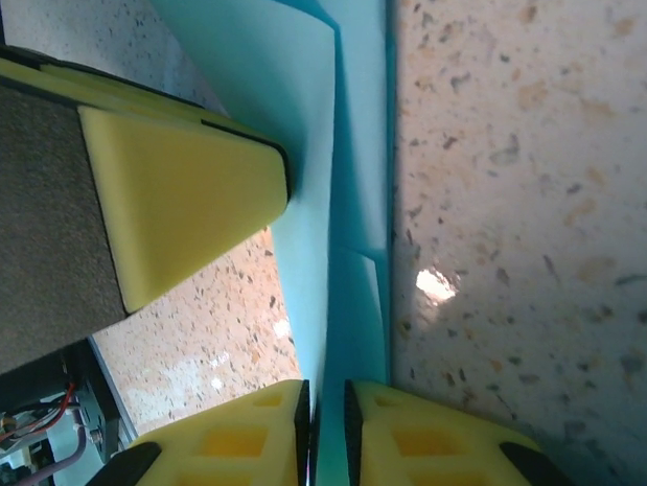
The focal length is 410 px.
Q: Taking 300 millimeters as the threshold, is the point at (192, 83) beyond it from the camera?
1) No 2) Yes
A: 1) No
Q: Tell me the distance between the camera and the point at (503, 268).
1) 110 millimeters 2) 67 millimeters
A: 2) 67 millimeters
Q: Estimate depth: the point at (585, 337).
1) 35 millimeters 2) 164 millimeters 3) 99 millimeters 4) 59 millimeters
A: 4) 59 millimeters
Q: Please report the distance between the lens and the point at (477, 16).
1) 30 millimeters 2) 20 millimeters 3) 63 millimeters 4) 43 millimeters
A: 3) 63 millimeters
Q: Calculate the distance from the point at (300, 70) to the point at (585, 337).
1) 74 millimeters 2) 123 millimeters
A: 1) 74 millimeters
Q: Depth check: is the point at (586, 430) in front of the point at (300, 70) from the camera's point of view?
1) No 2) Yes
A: 2) Yes
